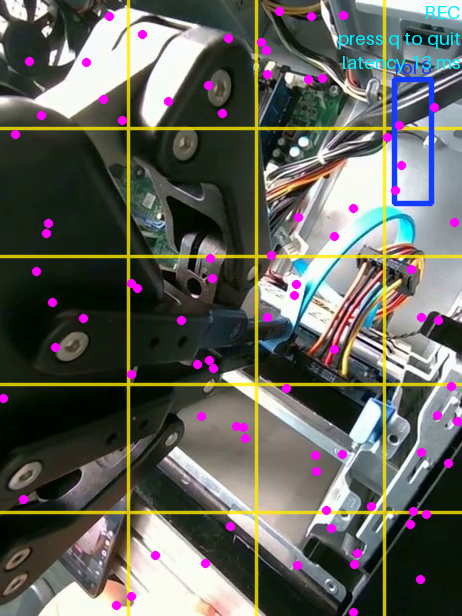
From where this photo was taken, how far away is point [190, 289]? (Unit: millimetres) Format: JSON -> {"answer_mm": 116}
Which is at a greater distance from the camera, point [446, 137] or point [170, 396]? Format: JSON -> {"answer": "point [446, 137]"}
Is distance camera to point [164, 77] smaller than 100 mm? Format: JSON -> {"answer": true}
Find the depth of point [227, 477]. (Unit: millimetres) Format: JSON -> {"answer_mm": 204}
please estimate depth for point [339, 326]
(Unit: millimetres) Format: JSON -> {"answer_mm": 147}
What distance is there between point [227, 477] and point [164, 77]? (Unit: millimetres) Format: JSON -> {"answer_mm": 191}
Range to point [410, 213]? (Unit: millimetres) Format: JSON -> {"answer_mm": 281}
